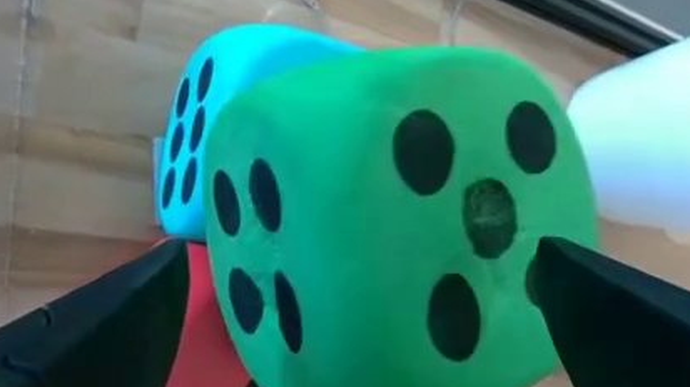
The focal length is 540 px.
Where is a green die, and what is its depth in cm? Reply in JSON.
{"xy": [396, 169], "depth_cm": 10.3}
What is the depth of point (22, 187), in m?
0.217
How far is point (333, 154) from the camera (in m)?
0.103
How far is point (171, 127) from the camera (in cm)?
23.3
